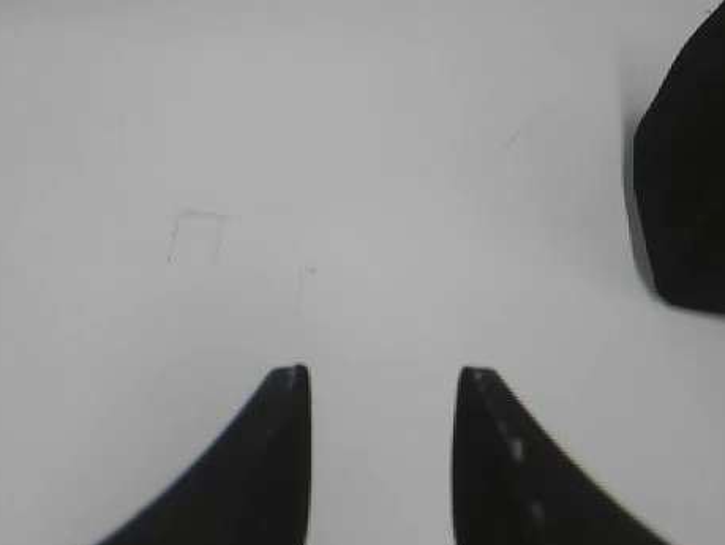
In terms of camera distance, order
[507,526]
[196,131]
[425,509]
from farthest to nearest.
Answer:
1. [196,131]
2. [425,509]
3. [507,526]

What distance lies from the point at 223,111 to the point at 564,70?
0.230m

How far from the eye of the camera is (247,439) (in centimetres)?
9.5

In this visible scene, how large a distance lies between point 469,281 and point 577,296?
56mm

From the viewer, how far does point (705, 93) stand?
0.391m

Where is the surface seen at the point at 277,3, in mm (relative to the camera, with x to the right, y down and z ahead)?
(-61, -191, 541)

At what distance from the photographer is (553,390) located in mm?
370

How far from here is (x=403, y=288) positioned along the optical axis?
397 millimetres

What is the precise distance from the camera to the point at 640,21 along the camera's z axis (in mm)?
558

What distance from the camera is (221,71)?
491mm

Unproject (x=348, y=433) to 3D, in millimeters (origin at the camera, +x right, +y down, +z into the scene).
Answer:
(-6, 71, 347)

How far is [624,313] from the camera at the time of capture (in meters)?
0.399

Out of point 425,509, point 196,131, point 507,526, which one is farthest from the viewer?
point 196,131

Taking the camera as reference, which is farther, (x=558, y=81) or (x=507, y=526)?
(x=558, y=81)

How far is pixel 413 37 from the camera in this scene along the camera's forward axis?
0.529 m

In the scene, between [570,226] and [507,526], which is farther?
[570,226]

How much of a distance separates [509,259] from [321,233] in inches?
4.00

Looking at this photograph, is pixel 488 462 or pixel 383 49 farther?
pixel 383 49

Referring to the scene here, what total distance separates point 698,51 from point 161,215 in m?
0.302

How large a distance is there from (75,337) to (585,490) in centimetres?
32.1

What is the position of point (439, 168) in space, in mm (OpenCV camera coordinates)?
(45, -61, 451)

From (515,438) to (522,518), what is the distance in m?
0.017

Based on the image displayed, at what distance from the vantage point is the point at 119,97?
0.468 metres
